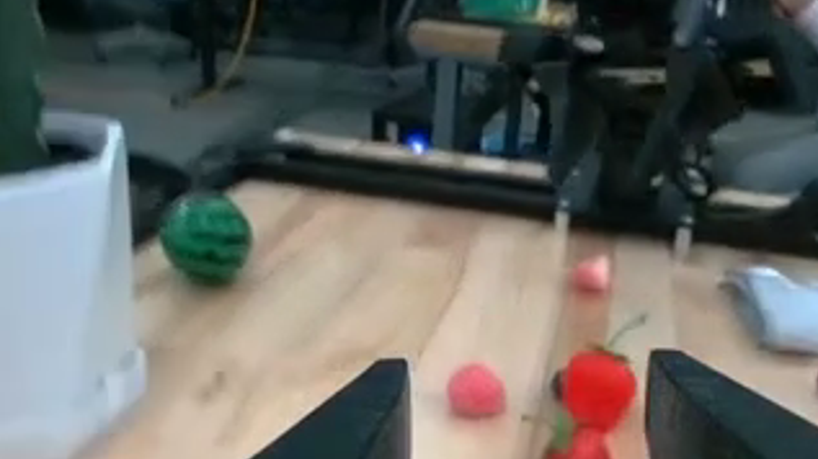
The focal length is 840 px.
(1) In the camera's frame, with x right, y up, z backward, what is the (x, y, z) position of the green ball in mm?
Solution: (-164, 6, -570)
